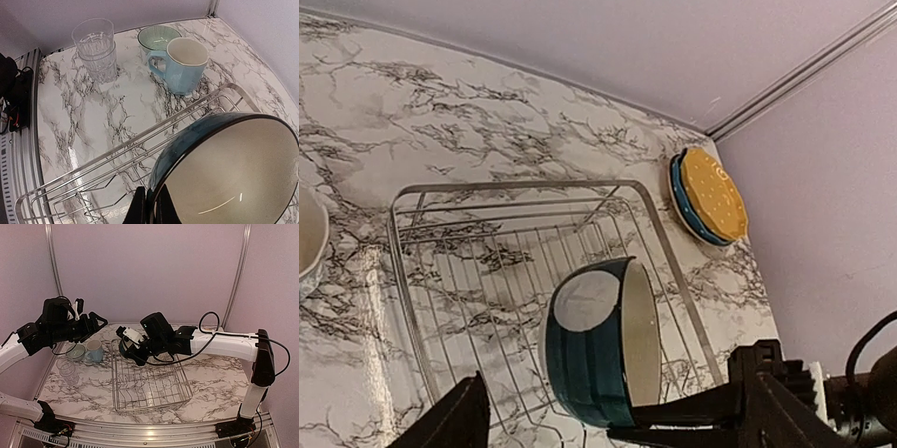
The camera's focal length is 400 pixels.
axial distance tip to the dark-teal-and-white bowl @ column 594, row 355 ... 79 millimeters
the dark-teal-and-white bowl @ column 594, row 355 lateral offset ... 11 millimeters to the left
